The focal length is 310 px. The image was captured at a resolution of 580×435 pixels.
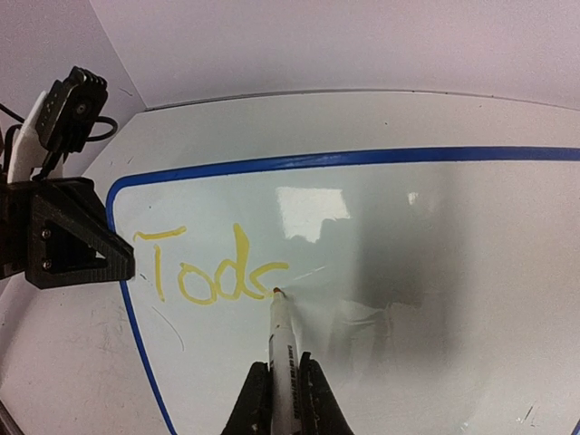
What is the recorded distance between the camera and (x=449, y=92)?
49.7 centimetres

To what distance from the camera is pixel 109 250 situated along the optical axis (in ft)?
0.519

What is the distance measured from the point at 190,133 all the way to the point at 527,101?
2.168ft

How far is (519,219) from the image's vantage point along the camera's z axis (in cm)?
10.9

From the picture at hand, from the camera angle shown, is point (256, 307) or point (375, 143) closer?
point (256, 307)

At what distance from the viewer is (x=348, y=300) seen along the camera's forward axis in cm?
13.8

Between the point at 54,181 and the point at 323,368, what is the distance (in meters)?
0.209

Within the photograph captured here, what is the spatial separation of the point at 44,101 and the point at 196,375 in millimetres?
199

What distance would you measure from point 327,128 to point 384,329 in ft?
1.274

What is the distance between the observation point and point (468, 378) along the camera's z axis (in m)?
0.135

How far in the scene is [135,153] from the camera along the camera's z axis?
606mm

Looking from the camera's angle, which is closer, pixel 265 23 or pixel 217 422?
pixel 217 422

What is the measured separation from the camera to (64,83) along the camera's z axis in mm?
144

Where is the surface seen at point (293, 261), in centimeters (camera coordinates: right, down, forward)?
(0.5, 1.9, 14.0)

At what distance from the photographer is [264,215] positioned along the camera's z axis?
137mm

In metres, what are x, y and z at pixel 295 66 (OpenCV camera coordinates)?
(0.026, -0.306, 0.578)

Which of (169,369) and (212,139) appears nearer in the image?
(169,369)
